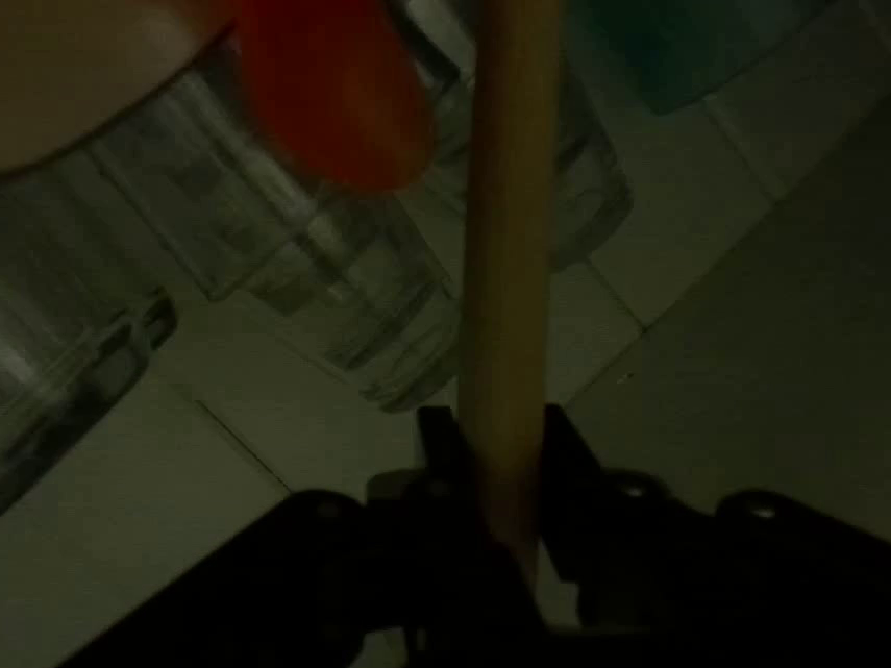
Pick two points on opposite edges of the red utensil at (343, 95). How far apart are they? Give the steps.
Physical span ≈ 3.1 cm
Edge pixels: (247, 95), (424, 95)
Span in the image = 424 − 247 = 177 px
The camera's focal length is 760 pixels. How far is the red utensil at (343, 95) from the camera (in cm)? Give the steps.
Distance from the camera = focal length × physical span ÷ span in the image = 760 × 3.1 ÷ 177 = 13.3 cm
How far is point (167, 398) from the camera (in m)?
0.311
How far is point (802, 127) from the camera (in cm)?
32.6
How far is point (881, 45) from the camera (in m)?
0.324
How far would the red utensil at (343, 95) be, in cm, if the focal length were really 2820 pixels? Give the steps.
Distance from the camera = focal length × physical span ÷ span in the image = 2820 × 3.1 ÷ 177 = 49.4 cm
